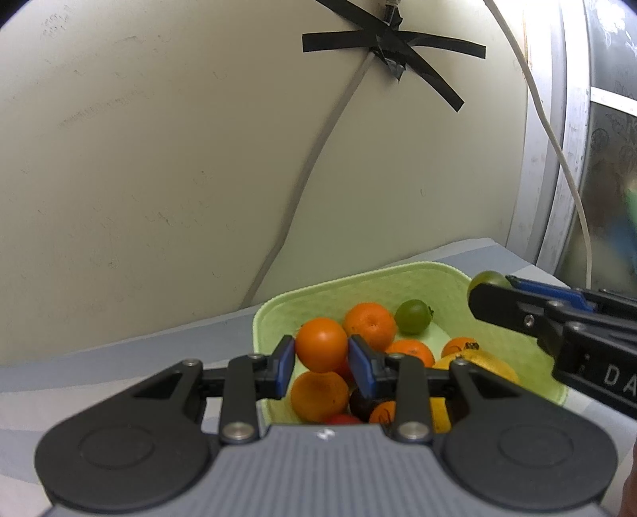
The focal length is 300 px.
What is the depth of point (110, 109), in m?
0.178
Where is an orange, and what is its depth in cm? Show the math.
Pixel: (321, 350)
Edges: (321, 317), (321, 373)
Apparent size = 373 - 317 = 56 px
Actual size ≈ 2.7 cm
Distance from the camera = focal length × actual size / apparent size = 300 × 2.7 / 56 = 14.5 cm
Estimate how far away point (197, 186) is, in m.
0.247
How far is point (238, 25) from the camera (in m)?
0.182
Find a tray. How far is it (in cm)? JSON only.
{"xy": [398, 278], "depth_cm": 25.6}
